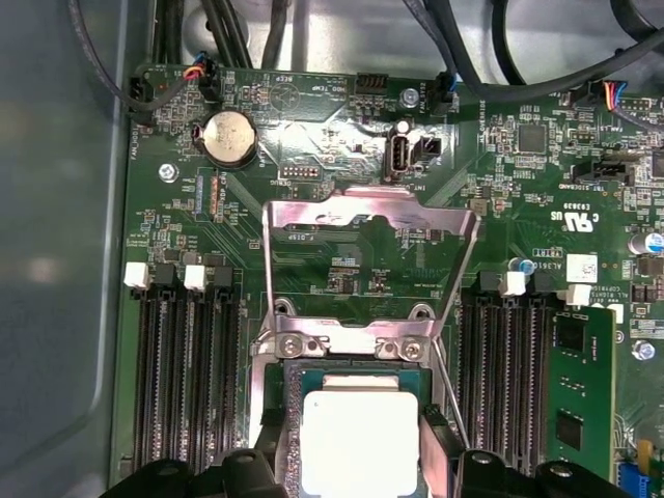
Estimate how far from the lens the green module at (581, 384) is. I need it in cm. About 14.4 centimeters
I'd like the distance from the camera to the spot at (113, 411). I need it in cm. About 15.5 centimeters
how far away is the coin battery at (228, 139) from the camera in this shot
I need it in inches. About 6.2 inches
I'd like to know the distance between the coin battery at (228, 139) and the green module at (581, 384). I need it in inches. About 6.2 inches
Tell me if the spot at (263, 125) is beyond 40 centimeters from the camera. No
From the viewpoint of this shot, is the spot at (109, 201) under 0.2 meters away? Yes
